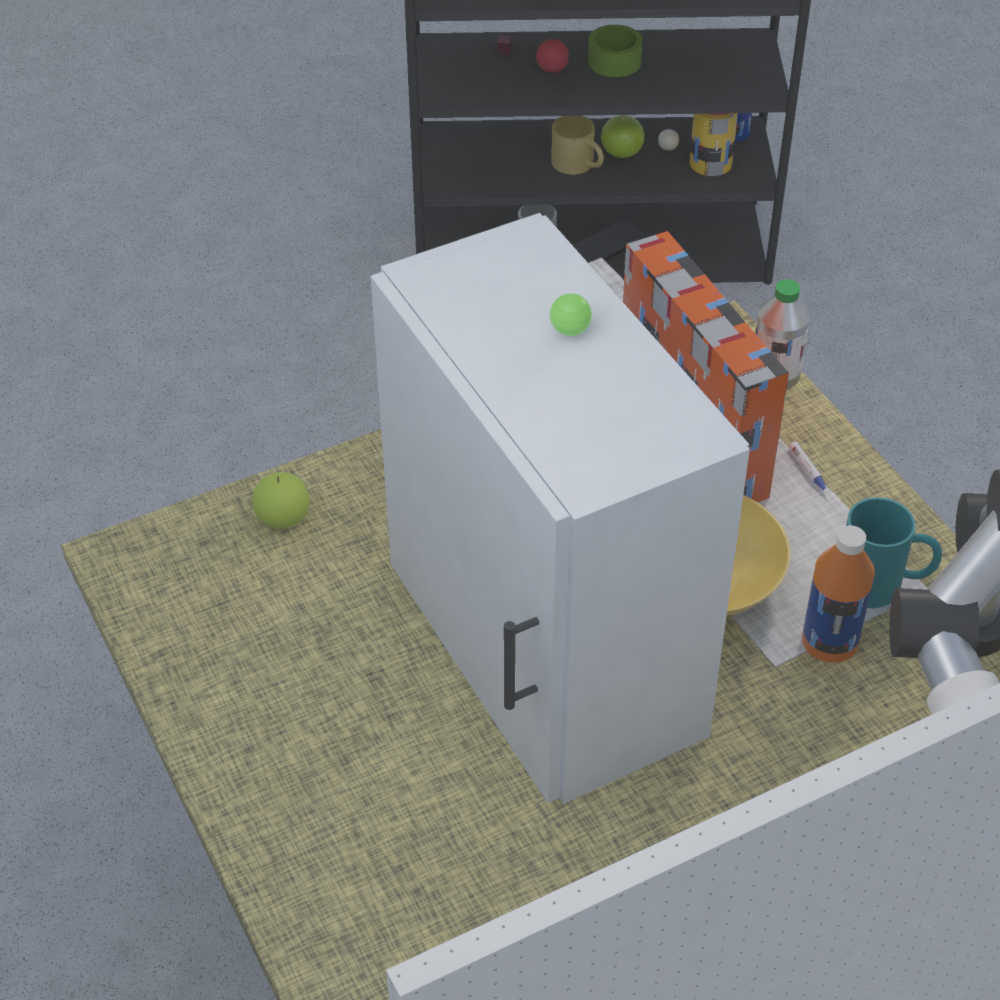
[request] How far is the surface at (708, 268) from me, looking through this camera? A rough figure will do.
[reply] 3.5 meters
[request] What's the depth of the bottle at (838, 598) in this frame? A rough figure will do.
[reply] 1.9 meters
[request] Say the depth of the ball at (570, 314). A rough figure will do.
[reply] 1.7 meters
